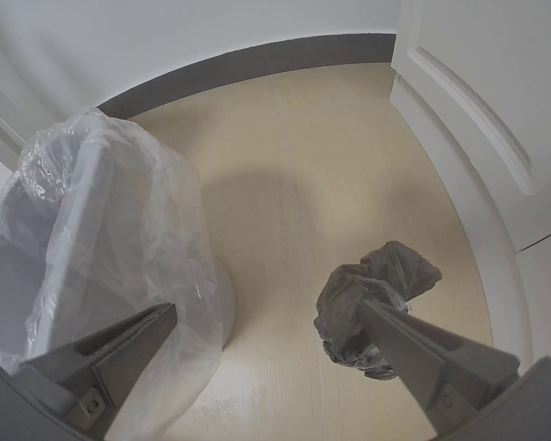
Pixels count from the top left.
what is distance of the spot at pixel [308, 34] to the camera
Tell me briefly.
About 0.401 m from the camera.
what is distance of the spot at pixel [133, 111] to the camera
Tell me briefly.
About 0.524 m from the camera.
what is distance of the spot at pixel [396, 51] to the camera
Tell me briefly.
About 0.274 m from the camera.
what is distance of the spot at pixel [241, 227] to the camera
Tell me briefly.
About 0.315 m from the camera.
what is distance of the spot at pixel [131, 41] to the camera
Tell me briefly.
About 0.333 m from the camera.
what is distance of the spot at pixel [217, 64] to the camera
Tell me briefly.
About 0.450 m from the camera.
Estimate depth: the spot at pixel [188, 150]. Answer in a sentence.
Its depth is about 0.414 m.
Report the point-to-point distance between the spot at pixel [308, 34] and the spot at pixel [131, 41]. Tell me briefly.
Straight line: 0.480 m.
